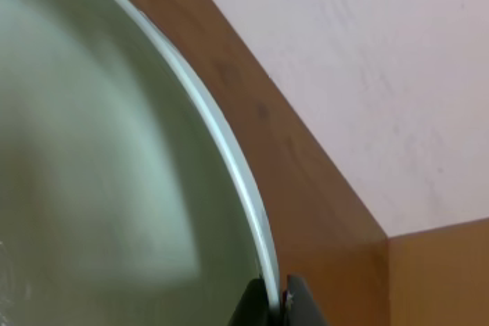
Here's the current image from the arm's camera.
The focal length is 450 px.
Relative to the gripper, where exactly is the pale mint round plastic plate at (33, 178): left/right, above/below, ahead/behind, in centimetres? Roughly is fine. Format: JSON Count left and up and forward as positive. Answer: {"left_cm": 7, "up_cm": 1, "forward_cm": 4}
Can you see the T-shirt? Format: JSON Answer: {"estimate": false}
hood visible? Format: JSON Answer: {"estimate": false}
